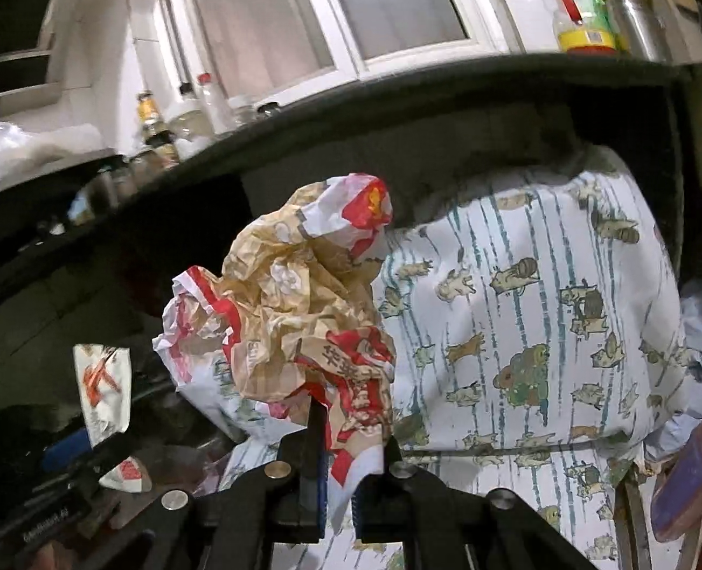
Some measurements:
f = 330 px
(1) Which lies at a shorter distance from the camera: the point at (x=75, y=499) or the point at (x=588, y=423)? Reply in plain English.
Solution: Pretty sure it's the point at (x=75, y=499).
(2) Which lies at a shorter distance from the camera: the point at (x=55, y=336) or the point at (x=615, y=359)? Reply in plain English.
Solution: Pretty sure it's the point at (x=615, y=359).
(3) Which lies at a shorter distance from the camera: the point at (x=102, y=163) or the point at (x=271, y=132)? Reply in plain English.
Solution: Pretty sure it's the point at (x=271, y=132).
